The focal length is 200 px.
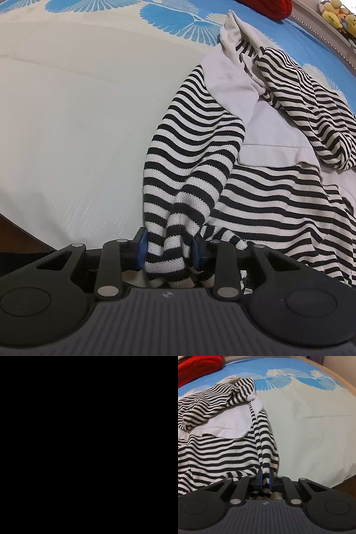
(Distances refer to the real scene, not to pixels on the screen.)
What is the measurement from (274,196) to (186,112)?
0.145 meters

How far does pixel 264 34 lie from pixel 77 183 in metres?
0.658

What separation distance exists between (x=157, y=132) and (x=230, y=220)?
0.400 ft

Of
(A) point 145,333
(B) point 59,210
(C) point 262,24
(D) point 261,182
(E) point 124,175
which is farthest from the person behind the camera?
(C) point 262,24

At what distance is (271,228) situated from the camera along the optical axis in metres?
0.205

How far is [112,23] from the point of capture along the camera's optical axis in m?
0.306

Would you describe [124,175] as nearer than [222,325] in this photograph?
No

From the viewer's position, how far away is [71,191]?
0.179 meters

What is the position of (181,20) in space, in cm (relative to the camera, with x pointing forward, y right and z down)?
(36.7, 1.3, -36.1)

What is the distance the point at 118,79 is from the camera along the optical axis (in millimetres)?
247

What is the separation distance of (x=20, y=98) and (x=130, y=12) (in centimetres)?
32.1

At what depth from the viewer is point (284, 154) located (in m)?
0.250

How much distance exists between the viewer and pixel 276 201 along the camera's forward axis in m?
0.220

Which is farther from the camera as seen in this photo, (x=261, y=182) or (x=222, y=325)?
(x=261, y=182)

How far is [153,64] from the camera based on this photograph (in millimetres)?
276

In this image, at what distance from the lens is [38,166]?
178 millimetres

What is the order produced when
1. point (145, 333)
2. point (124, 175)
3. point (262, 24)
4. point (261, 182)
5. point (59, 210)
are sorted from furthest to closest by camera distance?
point (262, 24), point (261, 182), point (124, 175), point (59, 210), point (145, 333)

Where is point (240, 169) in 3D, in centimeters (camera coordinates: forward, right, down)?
(22.9, 7.3, -1.0)

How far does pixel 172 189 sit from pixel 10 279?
0.163 m

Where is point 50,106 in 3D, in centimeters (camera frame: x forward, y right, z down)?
(20.7, -15.7, -9.0)

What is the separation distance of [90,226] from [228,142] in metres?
0.167

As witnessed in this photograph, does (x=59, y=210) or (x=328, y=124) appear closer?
(x=59, y=210)

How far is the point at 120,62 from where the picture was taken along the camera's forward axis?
0.263m
